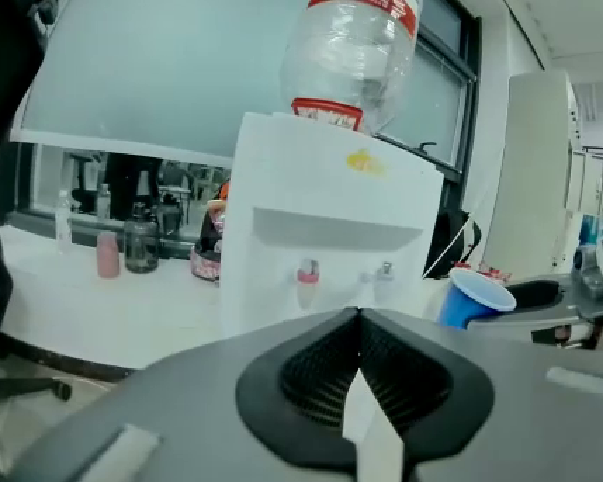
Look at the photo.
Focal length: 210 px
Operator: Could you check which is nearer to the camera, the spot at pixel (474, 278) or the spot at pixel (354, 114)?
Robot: That would be the spot at pixel (474, 278).
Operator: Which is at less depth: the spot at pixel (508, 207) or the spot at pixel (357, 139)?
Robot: Pretty sure it's the spot at pixel (357, 139).
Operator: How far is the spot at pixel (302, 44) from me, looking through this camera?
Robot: That's 24.7 centimeters.
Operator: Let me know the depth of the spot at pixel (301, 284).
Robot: I'd say 23.7 centimeters.
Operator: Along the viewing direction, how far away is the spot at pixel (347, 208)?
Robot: The camera is 23.0 centimeters from the spot at pixel (347, 208).
